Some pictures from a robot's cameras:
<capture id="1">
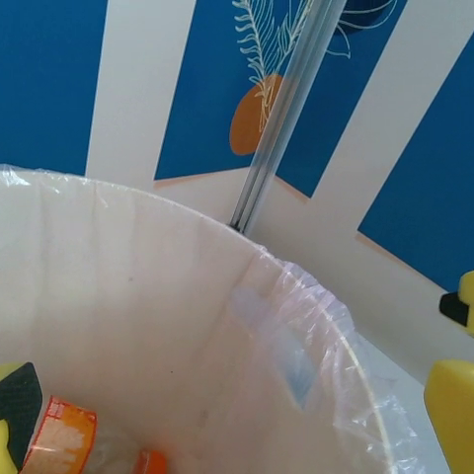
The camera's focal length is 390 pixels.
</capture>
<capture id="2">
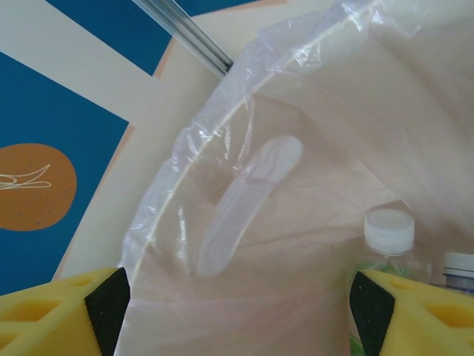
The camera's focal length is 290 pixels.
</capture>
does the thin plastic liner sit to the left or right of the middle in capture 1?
Left.
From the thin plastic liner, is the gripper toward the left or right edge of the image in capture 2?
Left.
